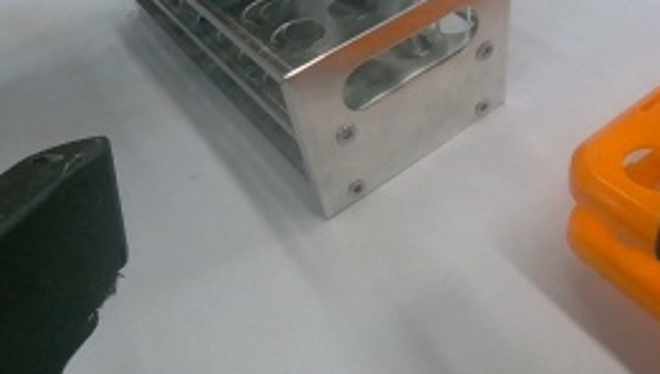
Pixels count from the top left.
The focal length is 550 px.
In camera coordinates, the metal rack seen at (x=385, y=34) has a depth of 18.6 cm.
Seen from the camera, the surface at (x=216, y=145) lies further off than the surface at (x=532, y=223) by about 6.4 cm.
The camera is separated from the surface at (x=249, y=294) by 21.1 cm.
